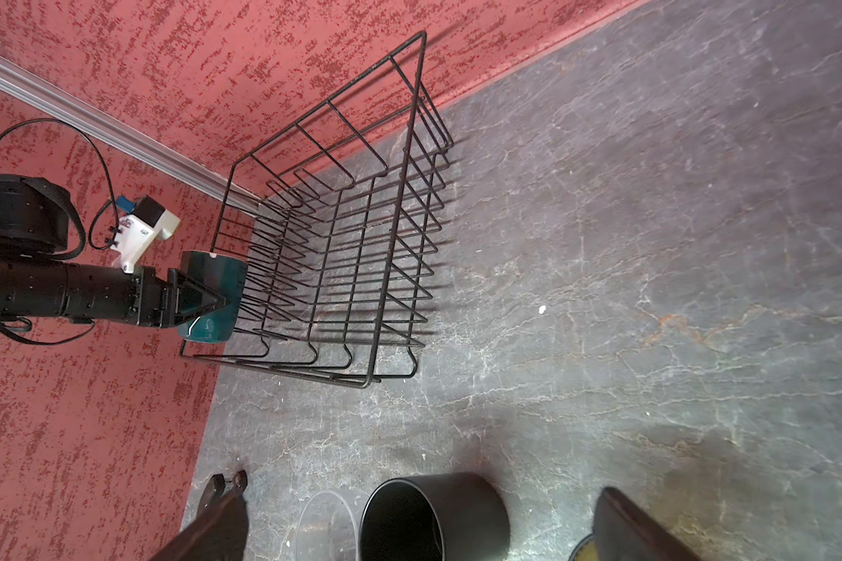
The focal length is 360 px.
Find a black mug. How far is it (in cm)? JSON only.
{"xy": [444, 553], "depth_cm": 22.9}
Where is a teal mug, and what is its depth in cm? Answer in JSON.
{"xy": [218, 271], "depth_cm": 48.6}
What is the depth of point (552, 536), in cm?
27.9
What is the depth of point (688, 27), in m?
0.311
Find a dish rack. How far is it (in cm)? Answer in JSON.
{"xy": [334, 243], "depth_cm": 57.3}
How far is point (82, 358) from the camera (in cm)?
61.7
